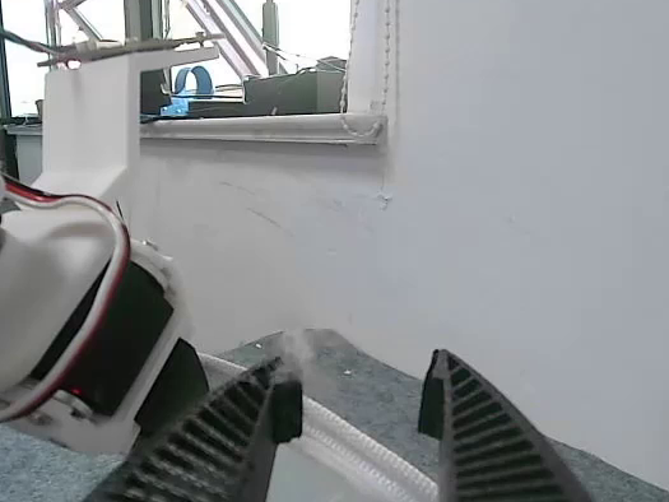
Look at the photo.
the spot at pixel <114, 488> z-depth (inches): 3
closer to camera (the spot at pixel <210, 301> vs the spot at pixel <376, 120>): spot at pixel <376, 120>
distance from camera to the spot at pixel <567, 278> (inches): 17
